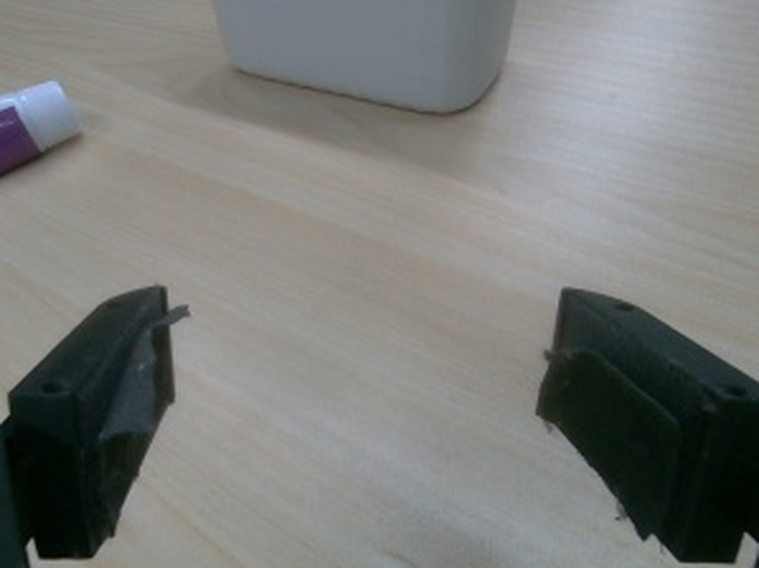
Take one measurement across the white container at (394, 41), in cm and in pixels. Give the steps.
Physical size ≈ 14.1 cm
Edge pixels: (224, 44), (506, 44)
Size in pixels = 506 - 224 = 282 px
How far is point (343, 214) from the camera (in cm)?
22.2
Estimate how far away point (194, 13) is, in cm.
36.5
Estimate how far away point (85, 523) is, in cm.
6.7
